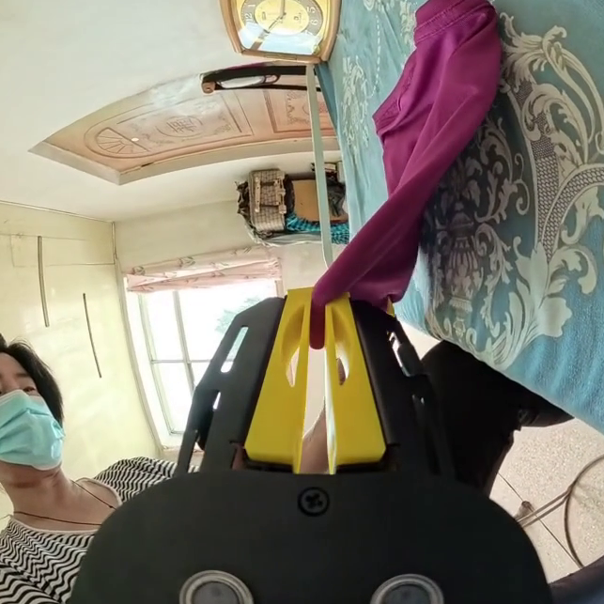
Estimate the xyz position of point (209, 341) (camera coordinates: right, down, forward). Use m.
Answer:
(-1.333, 0.569, 3.659)

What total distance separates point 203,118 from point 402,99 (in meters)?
1.691

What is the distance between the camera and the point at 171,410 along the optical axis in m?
4.022

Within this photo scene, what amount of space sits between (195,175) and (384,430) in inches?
104.28

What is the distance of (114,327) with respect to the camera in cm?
323.4

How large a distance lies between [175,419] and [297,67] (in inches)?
194.70

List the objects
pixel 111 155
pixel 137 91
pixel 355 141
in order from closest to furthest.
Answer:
pixel 355 141 → pixel 137 91 → pixel 111 155

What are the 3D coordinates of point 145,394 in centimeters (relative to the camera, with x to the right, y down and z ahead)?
(-252.5, 148.8, 366.5)

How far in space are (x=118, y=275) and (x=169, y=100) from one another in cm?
296.2

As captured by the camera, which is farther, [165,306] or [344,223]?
[165,306]

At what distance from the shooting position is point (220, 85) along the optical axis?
3.319 ft

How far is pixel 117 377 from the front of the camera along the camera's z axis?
3195 mm

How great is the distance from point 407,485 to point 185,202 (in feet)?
11.312

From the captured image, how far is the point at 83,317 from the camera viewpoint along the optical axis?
262.5 cm

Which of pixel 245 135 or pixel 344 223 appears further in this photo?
pixel 344 223

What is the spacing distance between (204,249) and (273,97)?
2245mm

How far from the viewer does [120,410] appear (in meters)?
3.121

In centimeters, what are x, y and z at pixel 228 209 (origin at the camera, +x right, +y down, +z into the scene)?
(-90.9, -113.4, 305.1)

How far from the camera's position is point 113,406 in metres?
2.980

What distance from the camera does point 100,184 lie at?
1.882 meters

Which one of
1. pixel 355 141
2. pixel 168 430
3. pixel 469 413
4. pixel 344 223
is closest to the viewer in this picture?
pixel 469 413

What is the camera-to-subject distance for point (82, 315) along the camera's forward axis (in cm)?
261.7

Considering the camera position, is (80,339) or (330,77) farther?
(80,339)
